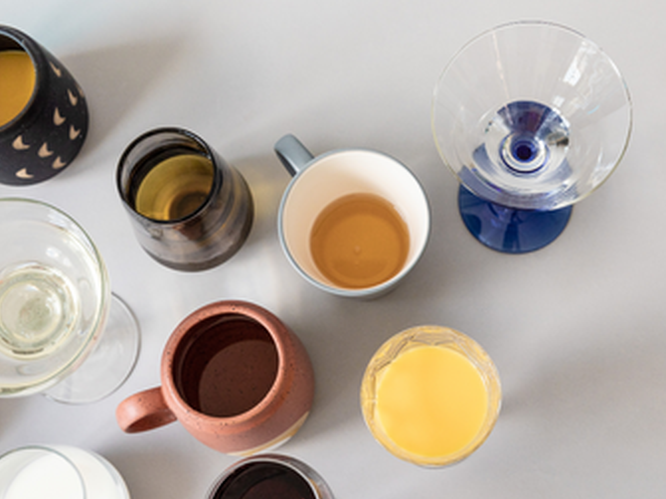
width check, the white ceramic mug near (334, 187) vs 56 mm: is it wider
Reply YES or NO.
YES

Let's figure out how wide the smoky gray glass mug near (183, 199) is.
About 69 mm

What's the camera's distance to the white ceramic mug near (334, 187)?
About 440 mm

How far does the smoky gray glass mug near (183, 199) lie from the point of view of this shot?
About 453 mm

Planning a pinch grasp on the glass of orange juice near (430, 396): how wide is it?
About 82 mm

